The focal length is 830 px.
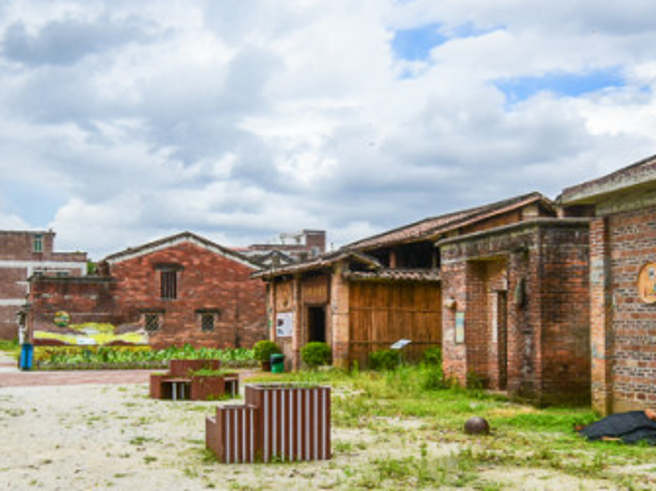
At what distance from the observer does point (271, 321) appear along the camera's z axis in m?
28.3

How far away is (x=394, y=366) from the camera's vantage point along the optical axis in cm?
2239

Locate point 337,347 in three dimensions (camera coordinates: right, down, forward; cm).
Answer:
(23, 292, 2313)

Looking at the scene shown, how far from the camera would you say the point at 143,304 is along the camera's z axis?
120 ft

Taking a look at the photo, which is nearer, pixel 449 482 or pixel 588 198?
pixel 449 482

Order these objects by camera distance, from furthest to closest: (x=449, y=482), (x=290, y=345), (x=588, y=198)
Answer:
(x=290, y=345)
(x=588, y=198)
(x=449, y=482)

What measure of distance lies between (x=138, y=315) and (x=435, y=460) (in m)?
28.9

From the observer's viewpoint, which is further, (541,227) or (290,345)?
(290,345)

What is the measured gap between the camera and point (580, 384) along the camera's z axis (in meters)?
14.9

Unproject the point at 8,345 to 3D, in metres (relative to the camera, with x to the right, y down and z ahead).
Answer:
(-19.63, 6.25, 49.88)

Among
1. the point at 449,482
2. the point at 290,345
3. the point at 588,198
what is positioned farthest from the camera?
the point at 290,345

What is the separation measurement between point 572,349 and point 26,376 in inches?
696

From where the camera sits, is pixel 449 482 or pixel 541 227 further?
pixel 541 227

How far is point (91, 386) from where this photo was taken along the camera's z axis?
2189 cm

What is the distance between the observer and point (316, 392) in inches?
384

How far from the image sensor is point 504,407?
566 inches

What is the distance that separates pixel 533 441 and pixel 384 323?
12.4 metres

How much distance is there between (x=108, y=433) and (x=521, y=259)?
312 inches

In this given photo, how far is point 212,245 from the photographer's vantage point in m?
38.0

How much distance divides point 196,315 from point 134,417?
75.3 feet

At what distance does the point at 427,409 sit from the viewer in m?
14.1

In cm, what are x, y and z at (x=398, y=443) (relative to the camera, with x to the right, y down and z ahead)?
(89, 259, 1065)

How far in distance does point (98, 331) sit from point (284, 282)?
1085cm
